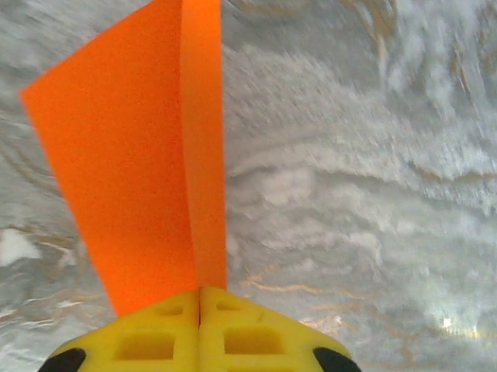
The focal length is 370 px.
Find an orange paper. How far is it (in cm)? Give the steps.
Pixel: (128, 116)
Edge pixels: (36, 131), (221, 126)
Span in the image = √((221 − 36)² + (131 − 126)²) = 185 px
Physical span ≈ 8.7 cm
Depth = focal length × physical span ÷ span in the image = 370 × 8.7 ÷ 185 = 17.4 cm
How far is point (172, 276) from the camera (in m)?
0.169
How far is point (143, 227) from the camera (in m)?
0.170
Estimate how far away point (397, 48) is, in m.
0.162
